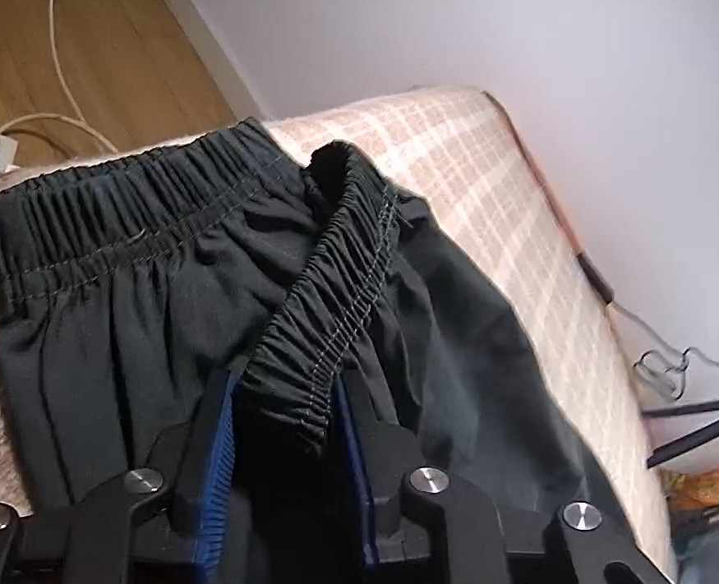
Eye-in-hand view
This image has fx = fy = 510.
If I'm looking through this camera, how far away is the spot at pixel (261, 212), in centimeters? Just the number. 13.8
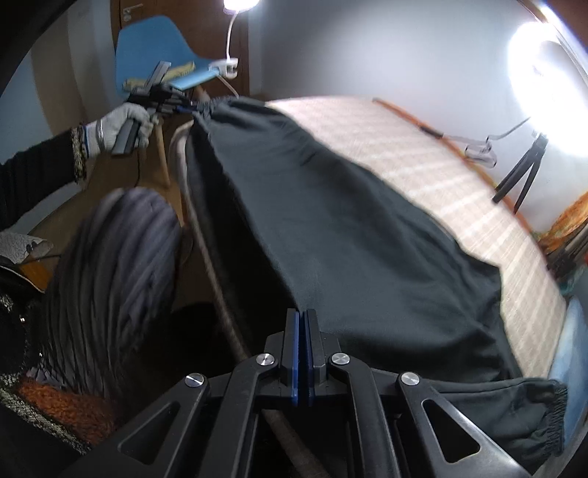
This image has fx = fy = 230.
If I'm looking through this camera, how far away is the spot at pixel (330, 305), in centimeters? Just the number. 16.4
